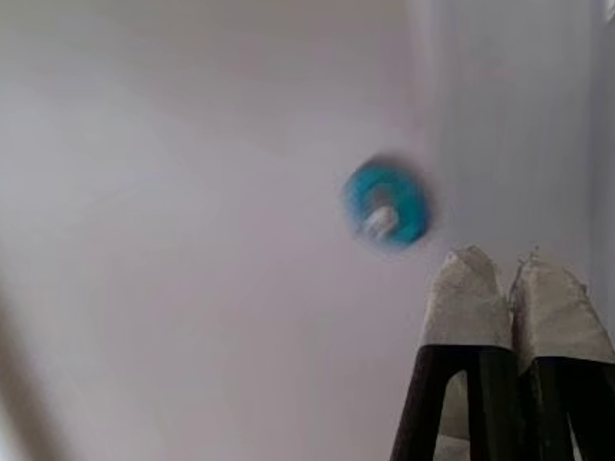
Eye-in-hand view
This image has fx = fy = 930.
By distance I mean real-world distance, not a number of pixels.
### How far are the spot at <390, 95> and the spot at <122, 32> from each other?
18.7 centimeters.

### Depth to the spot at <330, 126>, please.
49.8 centimeters.

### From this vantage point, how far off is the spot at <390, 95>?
46.3 centimeters.

